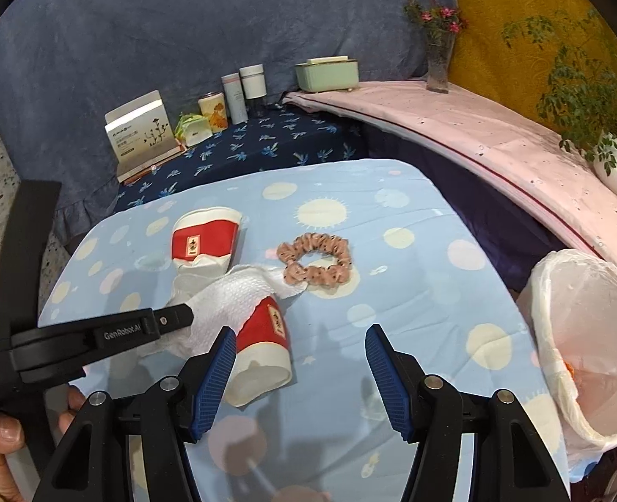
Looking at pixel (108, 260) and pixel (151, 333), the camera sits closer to pixel (151, 333).
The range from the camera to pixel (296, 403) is 166 mm.
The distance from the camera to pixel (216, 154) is 625 mm.
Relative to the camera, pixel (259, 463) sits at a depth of 134 mm.
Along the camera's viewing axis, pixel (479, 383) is 152 mm out.
